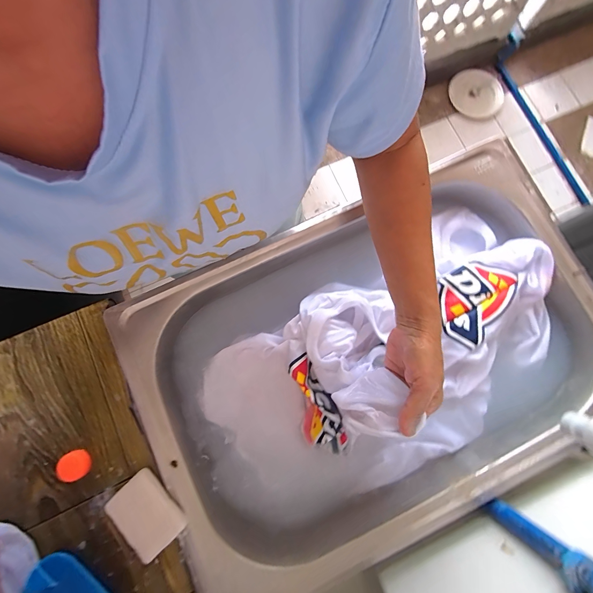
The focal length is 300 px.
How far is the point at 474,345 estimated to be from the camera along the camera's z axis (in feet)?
1.296

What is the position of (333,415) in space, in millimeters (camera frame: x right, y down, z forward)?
(49, 155, 391)

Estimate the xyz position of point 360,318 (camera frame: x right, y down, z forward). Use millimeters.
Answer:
(94, 33, 439)

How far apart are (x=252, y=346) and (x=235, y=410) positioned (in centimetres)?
9.4

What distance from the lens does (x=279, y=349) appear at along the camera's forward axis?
16.16 inches

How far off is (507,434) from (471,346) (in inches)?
4.92

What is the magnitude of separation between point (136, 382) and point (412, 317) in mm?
337

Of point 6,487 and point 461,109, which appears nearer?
point 6,487

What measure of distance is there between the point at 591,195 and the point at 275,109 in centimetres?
173.2

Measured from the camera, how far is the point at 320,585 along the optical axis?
1.131 ft

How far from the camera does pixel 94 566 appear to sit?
327mm

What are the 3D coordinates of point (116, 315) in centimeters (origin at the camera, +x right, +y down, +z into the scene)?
(-23.2, 2.5, 38.7)

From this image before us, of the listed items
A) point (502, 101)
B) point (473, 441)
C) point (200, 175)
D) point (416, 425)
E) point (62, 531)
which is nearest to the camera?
point (200, 175)

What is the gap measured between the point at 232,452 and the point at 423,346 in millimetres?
298

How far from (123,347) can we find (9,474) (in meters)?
0.186

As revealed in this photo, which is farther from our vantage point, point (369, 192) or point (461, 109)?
point (461, 109)

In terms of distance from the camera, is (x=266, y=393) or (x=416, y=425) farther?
(x=266, y=393)

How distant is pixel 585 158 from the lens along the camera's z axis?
1.308 metres

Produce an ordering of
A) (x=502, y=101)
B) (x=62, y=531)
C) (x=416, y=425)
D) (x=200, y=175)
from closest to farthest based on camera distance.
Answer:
(x=200, y=175)
(x=416, y=425)
(x=62, y=531)
(x=502, y=101)

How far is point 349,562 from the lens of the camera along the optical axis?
35.2 cm

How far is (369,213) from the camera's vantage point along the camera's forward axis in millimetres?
355

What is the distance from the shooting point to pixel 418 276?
32.3 cm

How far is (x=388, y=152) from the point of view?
1.028ft
